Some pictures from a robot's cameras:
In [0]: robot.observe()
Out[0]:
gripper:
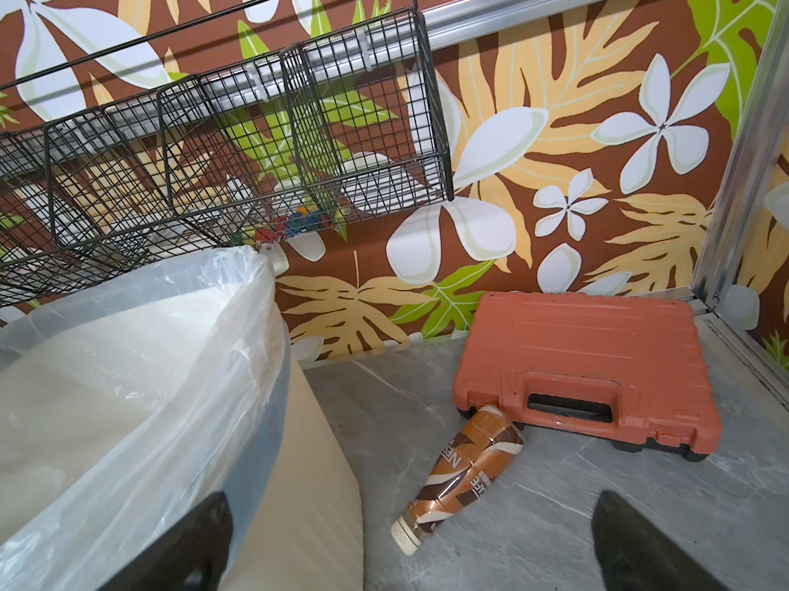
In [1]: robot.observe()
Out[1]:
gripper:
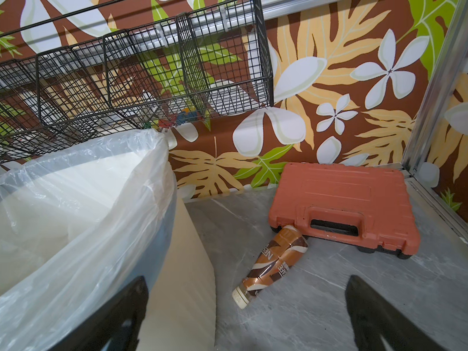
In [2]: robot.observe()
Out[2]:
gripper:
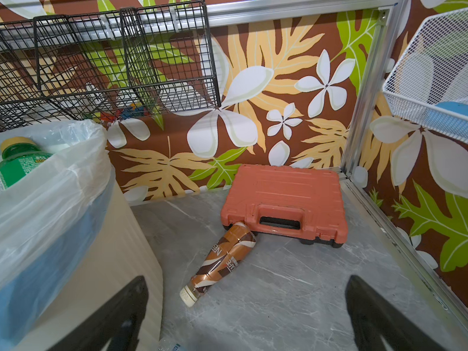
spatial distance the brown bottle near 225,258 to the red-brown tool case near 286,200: 178 millimetres
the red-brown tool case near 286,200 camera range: 447 millimetres
